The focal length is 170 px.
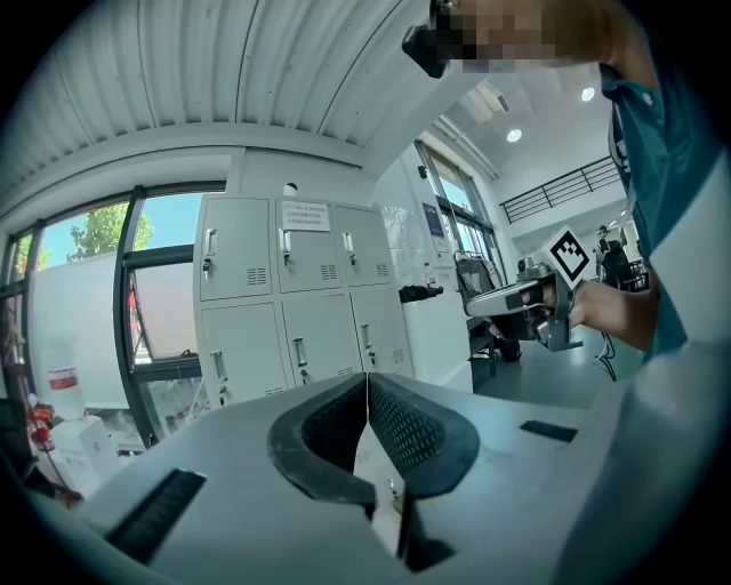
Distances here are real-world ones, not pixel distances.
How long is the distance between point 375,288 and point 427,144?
4.58 metres

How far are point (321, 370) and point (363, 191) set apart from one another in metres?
1.64

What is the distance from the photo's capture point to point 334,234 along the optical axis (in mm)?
799

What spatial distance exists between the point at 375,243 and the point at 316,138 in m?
1.33

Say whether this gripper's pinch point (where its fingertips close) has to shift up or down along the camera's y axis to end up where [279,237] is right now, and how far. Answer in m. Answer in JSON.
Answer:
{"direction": "up", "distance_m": 0.277}

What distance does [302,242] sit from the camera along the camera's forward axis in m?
0.71

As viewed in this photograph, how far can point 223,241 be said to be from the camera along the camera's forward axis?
0.54 meters

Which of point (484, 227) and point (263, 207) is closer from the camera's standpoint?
point (263, 207)

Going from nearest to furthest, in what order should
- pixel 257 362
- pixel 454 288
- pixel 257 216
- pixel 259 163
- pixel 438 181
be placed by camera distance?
pixel 257 362 → pixel 257 216 → pixel 259 163 → pixel 454 288 → pixel 438 181

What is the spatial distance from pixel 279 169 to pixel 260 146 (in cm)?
28.5

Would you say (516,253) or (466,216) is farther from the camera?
(516,253)

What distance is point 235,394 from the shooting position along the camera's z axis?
0.47 m

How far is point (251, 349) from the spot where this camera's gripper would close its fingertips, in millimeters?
621

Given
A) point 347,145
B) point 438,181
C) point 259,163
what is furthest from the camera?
point 438,181

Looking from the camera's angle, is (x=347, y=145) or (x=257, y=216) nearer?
(x=257, y=216)

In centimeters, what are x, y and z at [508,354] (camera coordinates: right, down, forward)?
(180.1, 81.9, 174.3)

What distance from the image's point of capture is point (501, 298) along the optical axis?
7.84 inches

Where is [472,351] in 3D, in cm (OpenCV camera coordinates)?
(96.3, 55.7, 137.9)

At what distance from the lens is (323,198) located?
4.413ft

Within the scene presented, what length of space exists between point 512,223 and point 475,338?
5.37 metres

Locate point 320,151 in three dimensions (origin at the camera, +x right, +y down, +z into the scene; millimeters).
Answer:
(-429, -1296, 1323)

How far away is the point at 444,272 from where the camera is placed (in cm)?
199.2

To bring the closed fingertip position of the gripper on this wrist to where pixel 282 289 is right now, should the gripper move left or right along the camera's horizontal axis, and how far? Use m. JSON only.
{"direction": "left", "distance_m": 0.336}

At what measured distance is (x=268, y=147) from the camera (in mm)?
1117

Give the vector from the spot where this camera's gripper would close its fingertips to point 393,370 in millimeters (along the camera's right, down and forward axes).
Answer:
(129, 357, 714)

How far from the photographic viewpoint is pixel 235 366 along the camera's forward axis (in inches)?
19.54

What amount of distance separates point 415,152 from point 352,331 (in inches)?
121.47
